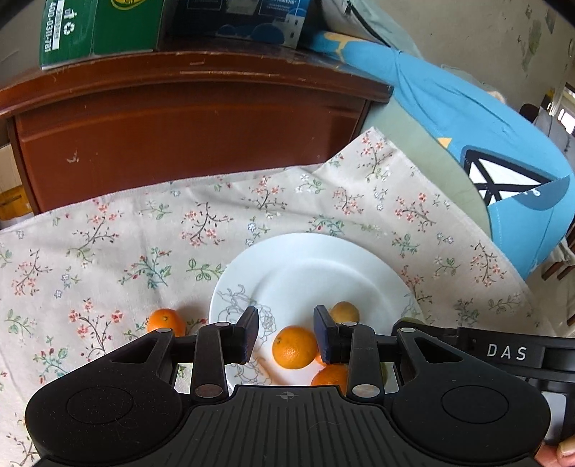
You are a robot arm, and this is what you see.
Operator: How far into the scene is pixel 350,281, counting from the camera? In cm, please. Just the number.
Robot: 26.9
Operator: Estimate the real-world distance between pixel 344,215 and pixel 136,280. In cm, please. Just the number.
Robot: 26.0
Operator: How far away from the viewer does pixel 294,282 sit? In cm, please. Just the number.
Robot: 25.1
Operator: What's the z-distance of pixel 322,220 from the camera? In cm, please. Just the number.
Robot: 31.3
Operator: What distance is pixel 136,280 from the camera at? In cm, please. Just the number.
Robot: 21.0
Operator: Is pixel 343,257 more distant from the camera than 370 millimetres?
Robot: no
